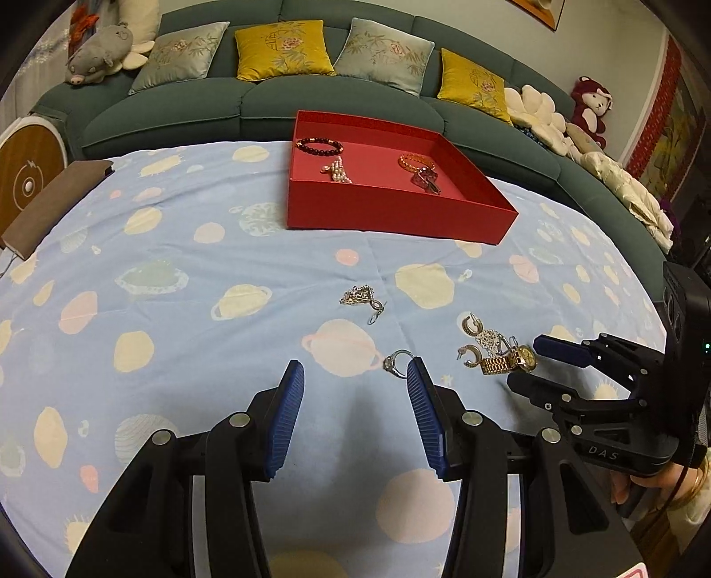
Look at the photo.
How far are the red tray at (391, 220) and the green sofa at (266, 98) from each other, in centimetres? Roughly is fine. 78 centimetres.
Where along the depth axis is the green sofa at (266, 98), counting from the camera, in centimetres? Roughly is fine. 67 centimetres.
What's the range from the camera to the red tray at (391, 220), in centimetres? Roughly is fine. 24 centimetres.
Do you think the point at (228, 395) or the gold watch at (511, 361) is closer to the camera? The point at (228, 395).
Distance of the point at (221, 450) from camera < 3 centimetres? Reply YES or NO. NO.
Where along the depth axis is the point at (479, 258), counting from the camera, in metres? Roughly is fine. 0.27 metres.
